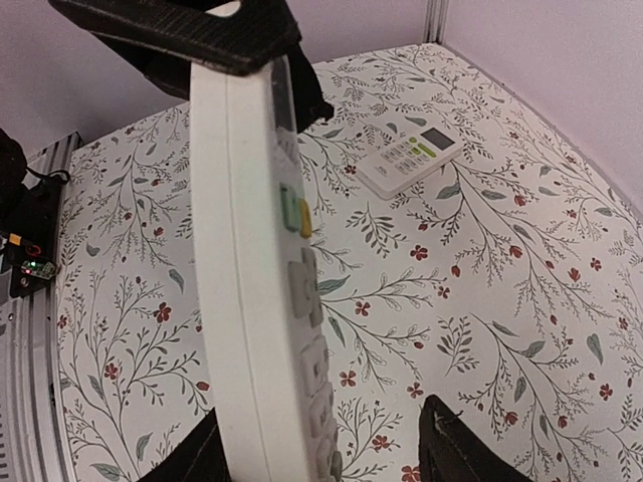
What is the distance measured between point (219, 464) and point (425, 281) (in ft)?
0.87

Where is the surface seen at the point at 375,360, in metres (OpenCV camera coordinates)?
(0.042, 0.098, 0.263)

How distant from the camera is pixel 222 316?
0.06 m

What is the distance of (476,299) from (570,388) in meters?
0.12

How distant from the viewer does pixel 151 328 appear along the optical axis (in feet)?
0.93

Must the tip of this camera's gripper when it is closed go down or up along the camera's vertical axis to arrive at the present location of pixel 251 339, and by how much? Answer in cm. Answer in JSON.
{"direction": "up", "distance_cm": 3.3}

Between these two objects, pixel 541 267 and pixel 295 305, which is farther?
pixel 541 267

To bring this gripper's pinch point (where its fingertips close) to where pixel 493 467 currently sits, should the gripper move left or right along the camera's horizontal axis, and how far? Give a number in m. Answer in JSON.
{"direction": "right", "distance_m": 0.033}

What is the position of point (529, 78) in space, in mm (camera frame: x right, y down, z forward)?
(347, -270, 461)

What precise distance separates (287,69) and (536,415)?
0.991 feet

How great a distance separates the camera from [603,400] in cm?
21.8

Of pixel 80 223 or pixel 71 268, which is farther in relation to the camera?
pixel 80 223

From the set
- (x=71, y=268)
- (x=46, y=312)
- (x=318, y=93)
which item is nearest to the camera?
(x=318, y=93)

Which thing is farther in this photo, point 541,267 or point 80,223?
point 80,223

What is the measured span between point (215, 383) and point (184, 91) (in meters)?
0.10

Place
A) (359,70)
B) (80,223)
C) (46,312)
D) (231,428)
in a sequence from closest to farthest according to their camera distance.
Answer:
(231,428) → (46,312) → (80,223) → (359,70)

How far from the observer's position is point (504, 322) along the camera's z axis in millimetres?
272

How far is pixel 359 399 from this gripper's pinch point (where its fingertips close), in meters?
0.17

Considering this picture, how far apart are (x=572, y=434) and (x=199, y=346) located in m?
0.34

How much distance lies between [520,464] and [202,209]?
0.963ft

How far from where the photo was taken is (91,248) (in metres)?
0.34

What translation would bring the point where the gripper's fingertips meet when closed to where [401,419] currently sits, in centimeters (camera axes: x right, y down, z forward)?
(5.9, 8.6, 14.1)

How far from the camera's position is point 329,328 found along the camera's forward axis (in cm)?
28.0

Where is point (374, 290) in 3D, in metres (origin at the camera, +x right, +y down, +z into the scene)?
(0.045, 0.045, 0.299)

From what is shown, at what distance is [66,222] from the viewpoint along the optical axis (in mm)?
363

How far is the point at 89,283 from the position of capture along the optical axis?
1.021ft

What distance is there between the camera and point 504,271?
0.987 feet
